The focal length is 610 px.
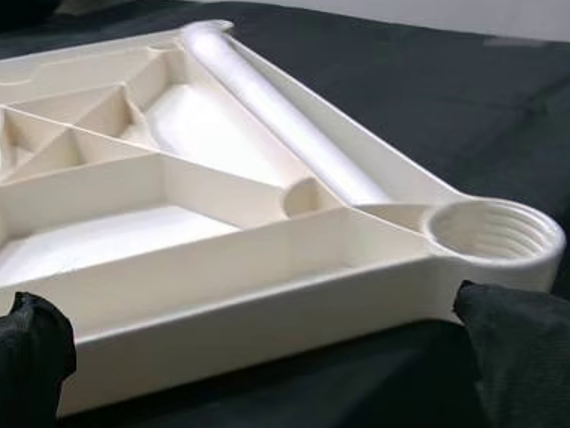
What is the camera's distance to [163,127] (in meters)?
0.46

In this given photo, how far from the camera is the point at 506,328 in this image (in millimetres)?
91

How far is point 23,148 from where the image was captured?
438 mm

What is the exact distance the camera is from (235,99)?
48.0cm

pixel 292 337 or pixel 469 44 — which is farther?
pixel 469 44

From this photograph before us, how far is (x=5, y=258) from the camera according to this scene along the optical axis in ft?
1.03

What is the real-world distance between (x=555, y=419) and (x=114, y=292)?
204 mm

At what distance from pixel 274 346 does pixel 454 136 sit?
0.799 ft

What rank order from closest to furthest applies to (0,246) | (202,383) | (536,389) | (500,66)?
1. (536,389)
2. (202,383)
3. (0,246)
4. (500,66)

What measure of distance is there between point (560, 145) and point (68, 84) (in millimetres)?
419

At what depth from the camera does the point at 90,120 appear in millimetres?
439

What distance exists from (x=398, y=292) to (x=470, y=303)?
146 mm

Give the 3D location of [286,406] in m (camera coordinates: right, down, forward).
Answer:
(0.000, 0.071, 0.220)

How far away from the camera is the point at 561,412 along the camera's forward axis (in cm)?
7.7

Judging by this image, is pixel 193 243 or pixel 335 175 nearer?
pixel 193 243

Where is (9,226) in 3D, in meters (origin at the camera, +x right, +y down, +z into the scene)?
(-0.160, 0.007, 0.338)

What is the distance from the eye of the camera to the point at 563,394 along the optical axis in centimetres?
7.7

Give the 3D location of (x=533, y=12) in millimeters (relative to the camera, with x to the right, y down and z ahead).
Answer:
(247, -201, 648)

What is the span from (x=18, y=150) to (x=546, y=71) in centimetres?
44.7

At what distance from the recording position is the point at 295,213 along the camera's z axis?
313 mm

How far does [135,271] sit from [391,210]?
11.9 cm

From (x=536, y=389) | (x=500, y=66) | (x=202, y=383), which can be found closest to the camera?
(x=536, y=389)
